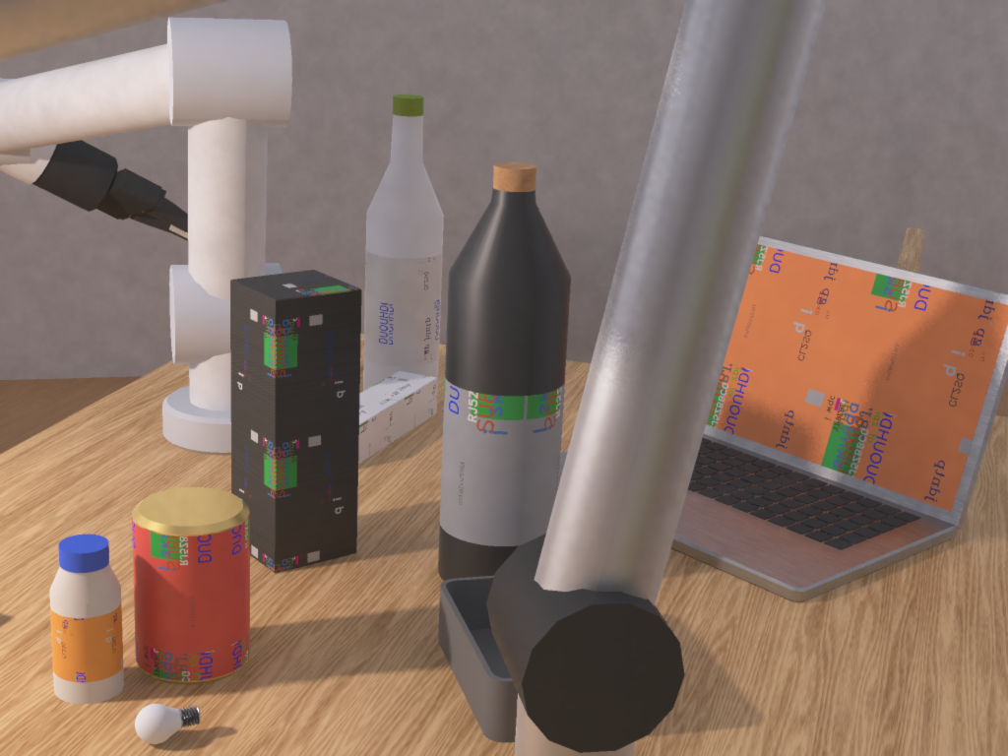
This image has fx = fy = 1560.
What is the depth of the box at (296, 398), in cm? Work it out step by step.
Physical size ~ 22.2 cm
Edge pixels: (296, 272), (296, 567)
Apparent size = 567 - 272 = 295 px
Depth = focal length * physical size / apparent size = 1560 * 22.2 / 295 = 117.4 cm
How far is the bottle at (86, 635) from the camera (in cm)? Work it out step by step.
Physical size ~ 10.5 cm
Edge pixels: (83, 535), (89, 703)
Apparent size = sqrt((89 - 83)**2 + (703 - 535)**2) = 168 px
Depth = focal length * physical size / apparent size = 1560 * 10.5 / 168 = 97.5 cm
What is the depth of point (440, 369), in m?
1.682
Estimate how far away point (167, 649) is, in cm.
99.1
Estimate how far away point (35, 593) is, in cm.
111.9
